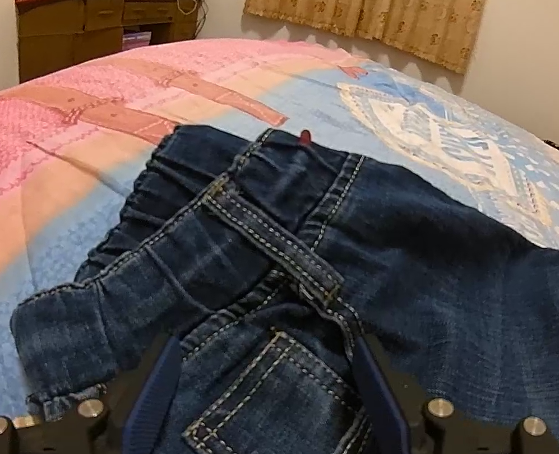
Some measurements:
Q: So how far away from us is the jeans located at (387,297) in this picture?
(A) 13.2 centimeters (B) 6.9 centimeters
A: A
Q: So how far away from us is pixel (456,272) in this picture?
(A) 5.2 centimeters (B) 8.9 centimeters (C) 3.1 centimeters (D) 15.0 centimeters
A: D
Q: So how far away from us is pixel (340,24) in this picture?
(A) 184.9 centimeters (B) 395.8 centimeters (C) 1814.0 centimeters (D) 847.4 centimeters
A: A
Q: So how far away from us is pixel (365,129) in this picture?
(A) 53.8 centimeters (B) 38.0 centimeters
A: B
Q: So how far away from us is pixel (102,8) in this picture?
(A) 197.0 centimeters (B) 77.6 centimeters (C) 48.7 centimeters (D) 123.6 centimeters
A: D
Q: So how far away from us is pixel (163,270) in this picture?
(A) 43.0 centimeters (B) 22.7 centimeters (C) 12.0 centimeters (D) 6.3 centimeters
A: C
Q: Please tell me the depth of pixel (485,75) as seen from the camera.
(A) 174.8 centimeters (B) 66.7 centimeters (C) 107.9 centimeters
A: A
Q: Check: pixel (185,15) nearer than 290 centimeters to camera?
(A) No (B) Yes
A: B
